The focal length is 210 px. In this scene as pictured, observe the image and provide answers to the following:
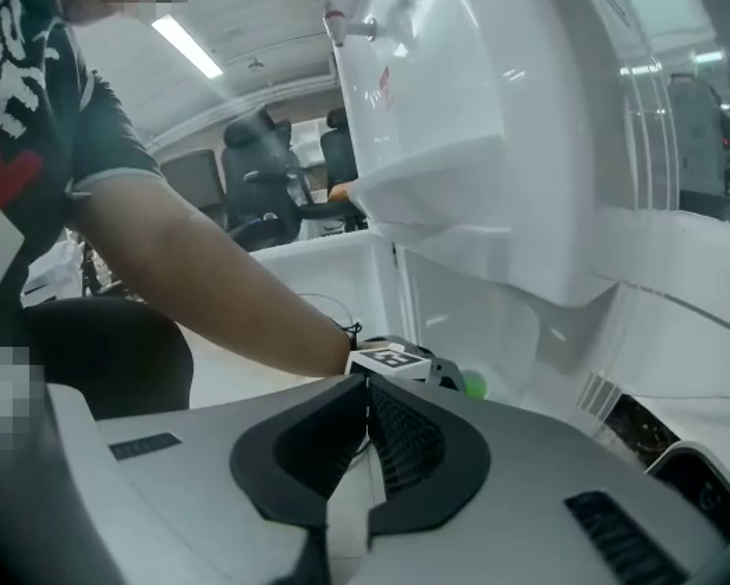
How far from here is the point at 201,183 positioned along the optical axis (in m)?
0.94

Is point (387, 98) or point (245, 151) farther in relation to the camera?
point (245, 151)

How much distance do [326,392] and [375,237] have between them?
273 millimetres

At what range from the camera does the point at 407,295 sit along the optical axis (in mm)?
348

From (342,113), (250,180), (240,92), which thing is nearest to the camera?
(250,180)

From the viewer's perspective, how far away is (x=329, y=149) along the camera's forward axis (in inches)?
53.21

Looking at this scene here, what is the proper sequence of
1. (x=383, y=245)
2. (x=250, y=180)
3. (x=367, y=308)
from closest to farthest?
(x=383, y=245) < (x=367, y=308) < (x=250, y=180)

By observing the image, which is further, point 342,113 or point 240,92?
point 240,92

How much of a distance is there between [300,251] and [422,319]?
245mm

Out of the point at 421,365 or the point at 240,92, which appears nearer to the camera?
the point at 421,365

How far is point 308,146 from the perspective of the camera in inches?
106.94

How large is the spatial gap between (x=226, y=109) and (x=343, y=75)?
3.88m

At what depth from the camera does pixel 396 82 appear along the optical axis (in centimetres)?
14.8

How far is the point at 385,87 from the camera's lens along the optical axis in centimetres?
16.9

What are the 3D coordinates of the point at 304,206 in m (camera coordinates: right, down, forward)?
(-0.346, -0.476, 1.101)

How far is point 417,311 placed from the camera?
0.35 metres

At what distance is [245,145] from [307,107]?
2673mm

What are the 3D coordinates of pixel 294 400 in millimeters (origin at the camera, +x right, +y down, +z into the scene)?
(-30, 46, 84)

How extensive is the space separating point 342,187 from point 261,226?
73.5 centimetres

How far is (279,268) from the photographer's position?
0.38 meters

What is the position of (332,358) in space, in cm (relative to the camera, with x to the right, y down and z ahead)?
(-3.9, 7.8, 24.5)

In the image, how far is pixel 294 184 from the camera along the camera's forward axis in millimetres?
1155

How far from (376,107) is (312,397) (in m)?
0.29
